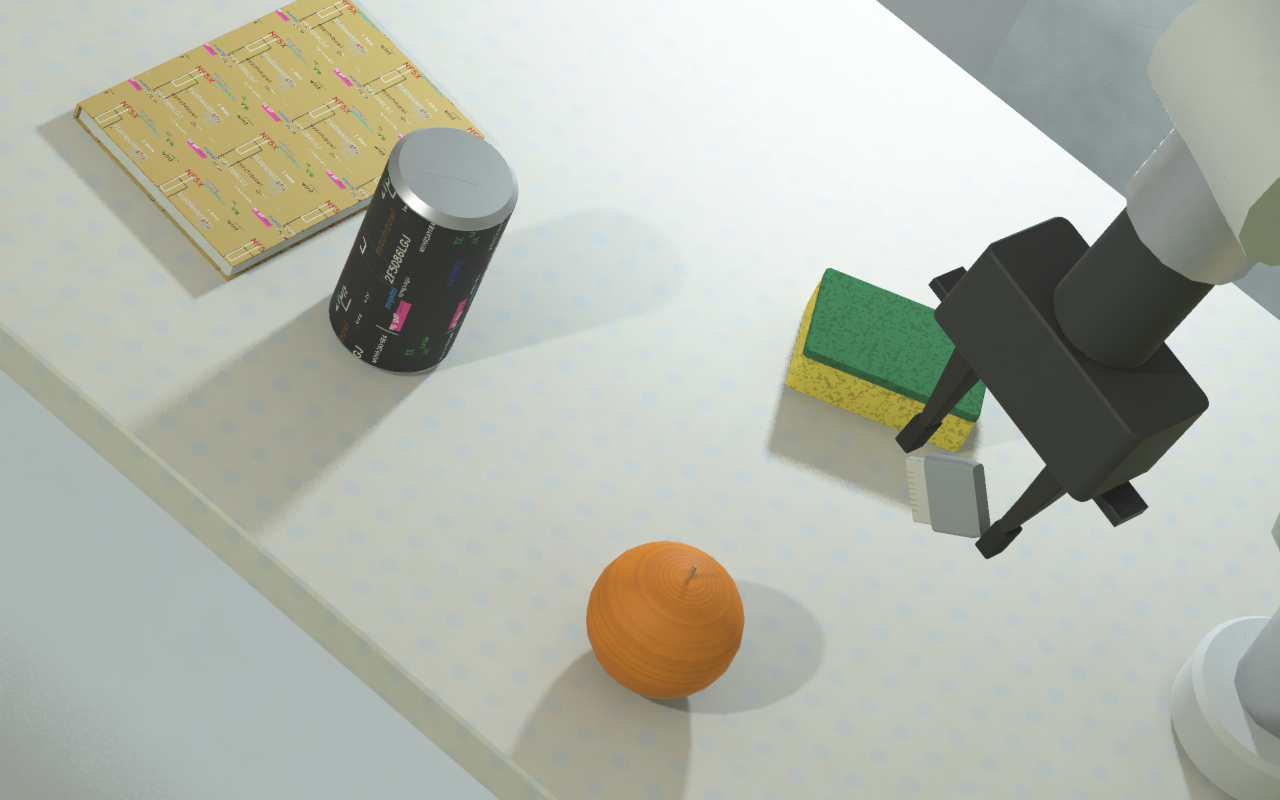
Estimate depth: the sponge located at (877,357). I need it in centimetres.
216
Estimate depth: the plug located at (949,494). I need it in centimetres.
179
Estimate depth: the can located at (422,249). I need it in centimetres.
202
